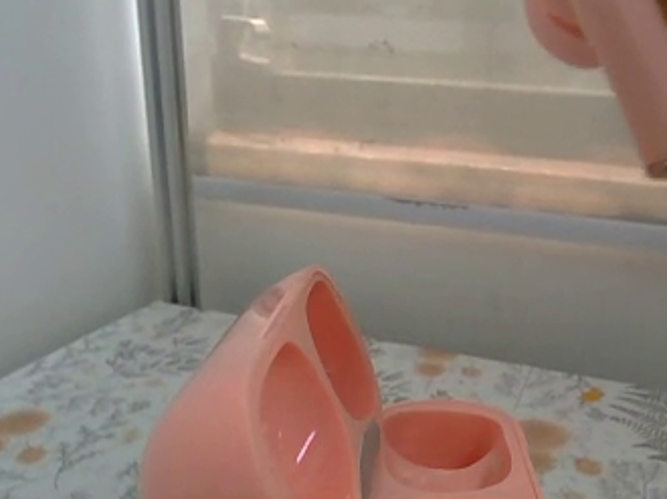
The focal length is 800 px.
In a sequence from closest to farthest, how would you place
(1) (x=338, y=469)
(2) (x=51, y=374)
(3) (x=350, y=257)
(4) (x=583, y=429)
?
(1) (x=338, y=469) → (4) (x=583, y=429) → (2) (x=51, y=374) → (3) (x=350, y=257)

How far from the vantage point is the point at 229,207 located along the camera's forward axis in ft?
3.020

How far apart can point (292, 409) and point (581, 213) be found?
0.728 metres

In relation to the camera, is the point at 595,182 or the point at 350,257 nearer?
the point at 595,182

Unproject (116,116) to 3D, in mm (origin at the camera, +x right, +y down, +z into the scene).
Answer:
(-219, -134, 862)

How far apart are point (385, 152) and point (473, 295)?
0.576ft

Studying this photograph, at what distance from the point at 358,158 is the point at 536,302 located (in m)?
0.238

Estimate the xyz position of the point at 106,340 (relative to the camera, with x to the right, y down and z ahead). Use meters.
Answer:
(-0.215, 0.089, 0.789)

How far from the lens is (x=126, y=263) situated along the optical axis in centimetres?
89.6

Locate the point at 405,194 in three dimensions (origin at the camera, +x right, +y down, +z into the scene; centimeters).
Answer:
(7.6, -5.6, 83.7)

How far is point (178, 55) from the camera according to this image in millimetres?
861

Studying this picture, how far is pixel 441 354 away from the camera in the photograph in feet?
2.436

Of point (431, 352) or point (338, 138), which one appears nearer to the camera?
point (431, 352)

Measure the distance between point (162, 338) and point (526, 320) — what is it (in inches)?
14.38

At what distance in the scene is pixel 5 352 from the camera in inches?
30.03

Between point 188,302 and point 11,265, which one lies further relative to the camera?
point 188,302

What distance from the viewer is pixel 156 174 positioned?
894 mm

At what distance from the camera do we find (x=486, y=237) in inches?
31.92

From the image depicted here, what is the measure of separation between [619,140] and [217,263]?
46.9cm

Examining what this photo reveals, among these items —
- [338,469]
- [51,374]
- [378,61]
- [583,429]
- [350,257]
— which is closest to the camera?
[338,469]

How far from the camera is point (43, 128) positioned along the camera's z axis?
77.8 cm

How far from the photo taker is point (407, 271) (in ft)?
2.805

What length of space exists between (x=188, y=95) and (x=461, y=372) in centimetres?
42.4
